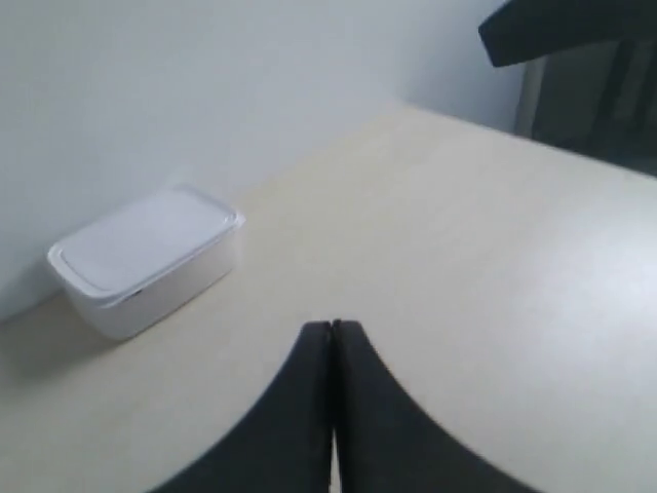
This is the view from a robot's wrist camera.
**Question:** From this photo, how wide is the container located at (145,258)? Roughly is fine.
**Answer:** ~19cm

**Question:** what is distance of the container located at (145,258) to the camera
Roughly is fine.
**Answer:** ~52cm

